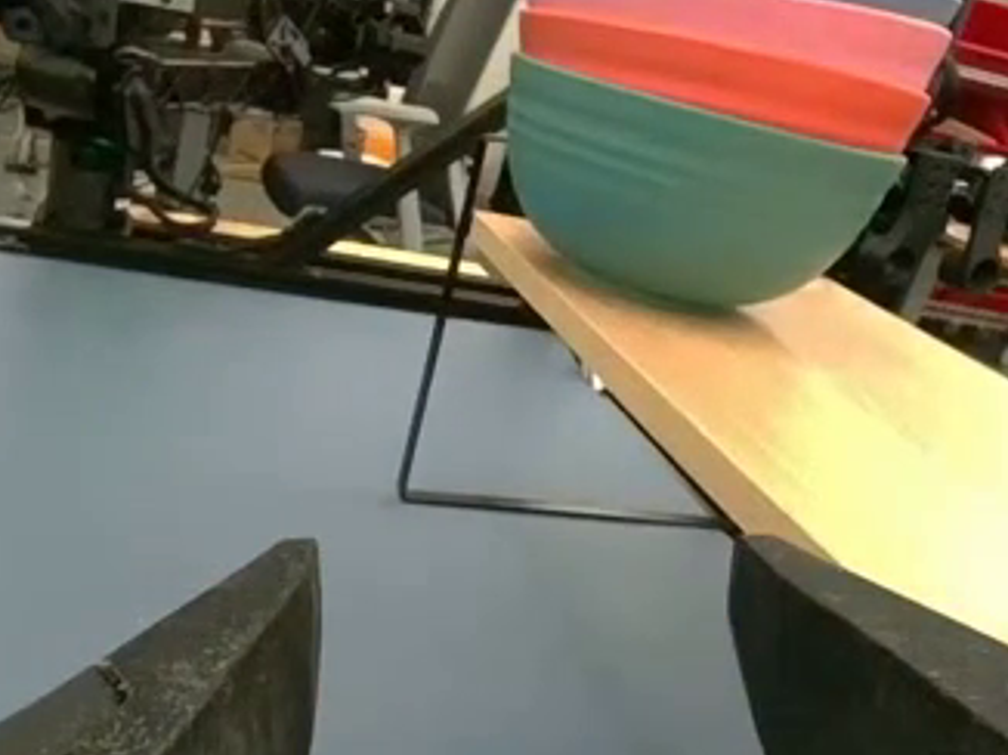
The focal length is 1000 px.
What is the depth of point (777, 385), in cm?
30.1
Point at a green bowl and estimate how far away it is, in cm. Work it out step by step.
Position in the image: (691, 202)
Opposite edges: (510, 155), (848, 246)
Apparent size = sqrt((848 - 510)^2 + (246 - 155)^2) = 350 px
True size ≈ 11.8 cm
Distance from the camera = focal length * true size / apparent size = 1000 * 11.8 / 350 = 33.7 cm
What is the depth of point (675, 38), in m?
0.298
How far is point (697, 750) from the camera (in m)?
0.375
